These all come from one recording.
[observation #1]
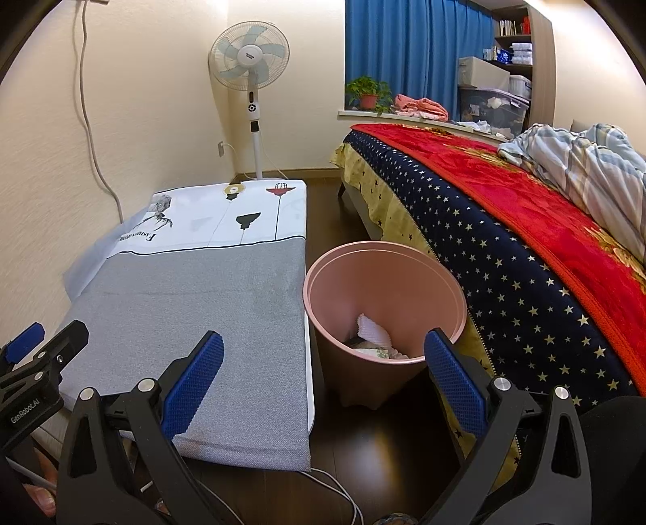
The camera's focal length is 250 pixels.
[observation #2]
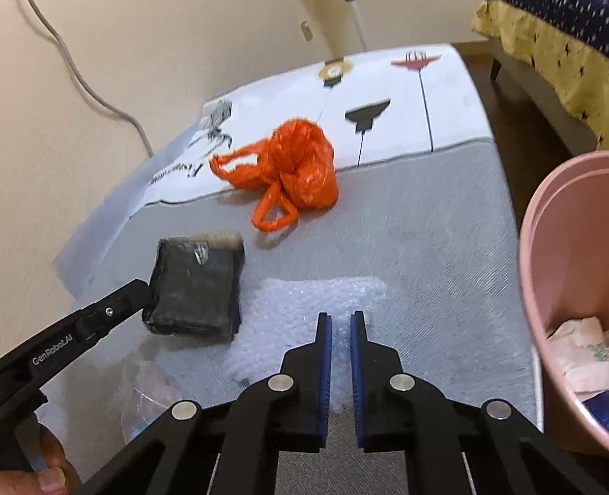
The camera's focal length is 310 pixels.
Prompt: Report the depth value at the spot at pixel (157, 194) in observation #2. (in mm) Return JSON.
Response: {"answer_mm": 403}

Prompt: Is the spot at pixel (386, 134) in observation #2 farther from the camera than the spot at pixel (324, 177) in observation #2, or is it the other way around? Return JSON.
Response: {"answer": "spot at pixel (386, 134) in observation #2"}

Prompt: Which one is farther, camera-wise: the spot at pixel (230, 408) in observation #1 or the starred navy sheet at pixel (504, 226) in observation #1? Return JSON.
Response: {"answer": "starred navy sheet at pixel (504, 226) in observation #1"}

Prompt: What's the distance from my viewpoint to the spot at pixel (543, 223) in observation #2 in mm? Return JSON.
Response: {"answer_mm": 175}

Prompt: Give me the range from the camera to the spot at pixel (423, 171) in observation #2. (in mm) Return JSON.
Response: {"answer_mm": 223}

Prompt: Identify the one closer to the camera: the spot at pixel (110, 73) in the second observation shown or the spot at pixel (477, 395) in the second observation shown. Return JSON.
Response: {"answer": "spot at pixel (477, 395) in the second observation shown"}

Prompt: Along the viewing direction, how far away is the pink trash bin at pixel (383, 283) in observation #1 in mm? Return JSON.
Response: {"answer_mm": 480}

